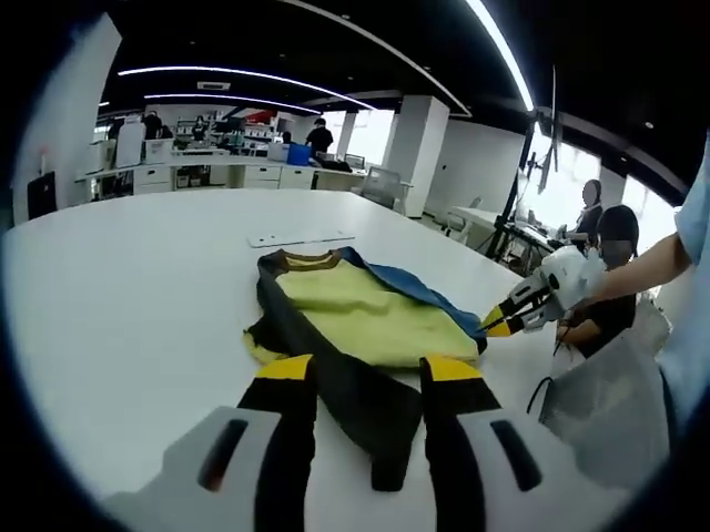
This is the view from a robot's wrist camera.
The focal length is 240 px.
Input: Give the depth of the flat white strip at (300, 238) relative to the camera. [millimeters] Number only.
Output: 544
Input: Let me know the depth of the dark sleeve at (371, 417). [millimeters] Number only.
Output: 164
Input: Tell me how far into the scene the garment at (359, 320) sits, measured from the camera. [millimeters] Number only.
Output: 321
